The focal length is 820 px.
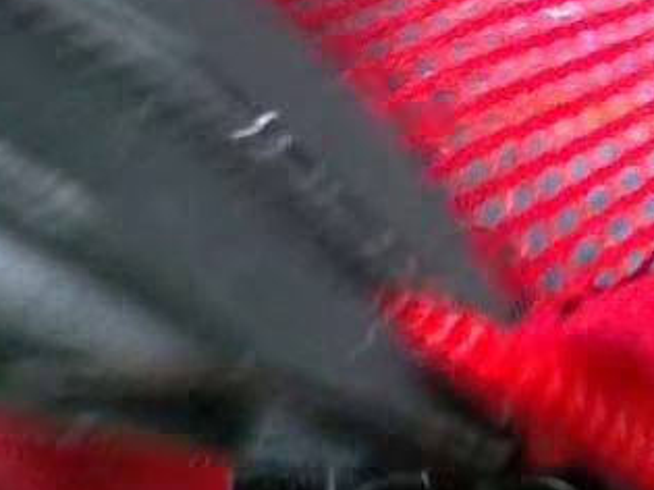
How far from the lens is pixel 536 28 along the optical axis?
0.09 meters

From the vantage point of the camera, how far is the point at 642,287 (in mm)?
76

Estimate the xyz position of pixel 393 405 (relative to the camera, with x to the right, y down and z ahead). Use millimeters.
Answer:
(5, 12, 62)

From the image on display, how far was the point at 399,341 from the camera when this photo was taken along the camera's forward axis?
0.06m

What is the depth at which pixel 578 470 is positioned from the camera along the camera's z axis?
66mm

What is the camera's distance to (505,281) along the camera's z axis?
70mm

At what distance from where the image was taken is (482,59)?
0.275 ft

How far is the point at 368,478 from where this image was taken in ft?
0.22

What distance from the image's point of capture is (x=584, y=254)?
0.08 m

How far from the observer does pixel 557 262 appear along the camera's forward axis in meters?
0.07

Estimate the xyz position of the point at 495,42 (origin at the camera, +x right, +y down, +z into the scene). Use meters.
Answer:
(0.018, -0.021, 0.085)
